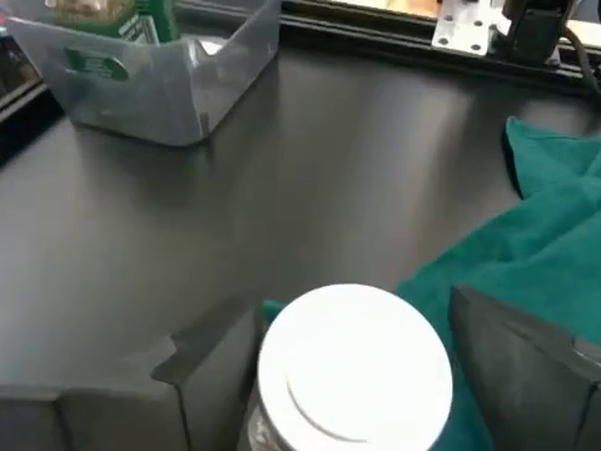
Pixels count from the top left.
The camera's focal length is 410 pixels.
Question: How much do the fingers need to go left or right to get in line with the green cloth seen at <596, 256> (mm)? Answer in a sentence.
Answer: The lateral shift required before the jaws line up with the green cloth seen at <596, 256> is 118 mm to the right.

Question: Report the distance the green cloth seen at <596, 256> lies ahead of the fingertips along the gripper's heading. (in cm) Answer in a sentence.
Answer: The approach depth from the fingertips to the green cloth seen at <596, 256> is about 7.5 cm.

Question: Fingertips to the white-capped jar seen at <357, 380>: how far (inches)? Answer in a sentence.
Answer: The gap between the jaw tips and the white-capped jar seen at <357, 380> is about 1.1 in.

